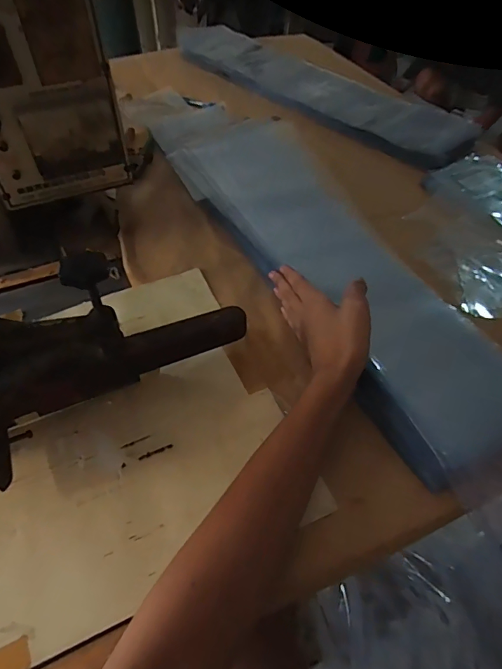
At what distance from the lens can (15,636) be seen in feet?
0.996

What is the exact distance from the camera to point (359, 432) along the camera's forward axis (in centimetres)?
39.8

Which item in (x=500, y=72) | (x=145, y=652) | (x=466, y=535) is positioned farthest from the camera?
(x=500, y=72)

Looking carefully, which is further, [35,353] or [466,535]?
[466,535]

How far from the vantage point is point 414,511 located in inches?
14.07

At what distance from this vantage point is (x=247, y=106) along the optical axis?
32.04 inches

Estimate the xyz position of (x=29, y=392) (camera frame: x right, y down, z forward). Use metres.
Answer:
(-0.181, 0.047, 0.351)

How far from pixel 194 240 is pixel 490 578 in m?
1.105

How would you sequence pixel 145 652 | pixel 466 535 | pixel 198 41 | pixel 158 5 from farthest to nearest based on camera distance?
pixel 158 5
pixel 466 535
pixel 198 41
pixel 145 652

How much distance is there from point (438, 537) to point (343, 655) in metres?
0.384

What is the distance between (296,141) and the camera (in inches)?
25.20

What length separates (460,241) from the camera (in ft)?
1.892

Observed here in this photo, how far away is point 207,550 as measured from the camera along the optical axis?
0.289 meters

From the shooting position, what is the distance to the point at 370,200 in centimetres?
60.6

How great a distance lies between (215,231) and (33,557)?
1.406 ft

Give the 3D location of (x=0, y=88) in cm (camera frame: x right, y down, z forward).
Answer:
(-24.3, -23.9, 41.6)

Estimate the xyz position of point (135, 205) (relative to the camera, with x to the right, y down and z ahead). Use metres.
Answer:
(-0.170, -0.191, 0.633)

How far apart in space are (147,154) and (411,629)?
3.949 ft

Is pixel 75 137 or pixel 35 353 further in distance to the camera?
pixel 75 137

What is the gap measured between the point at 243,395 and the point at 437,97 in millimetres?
2502

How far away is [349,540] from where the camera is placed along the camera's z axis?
34.7 cm

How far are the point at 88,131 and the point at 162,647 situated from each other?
0.486 m

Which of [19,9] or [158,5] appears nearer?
[19,9]
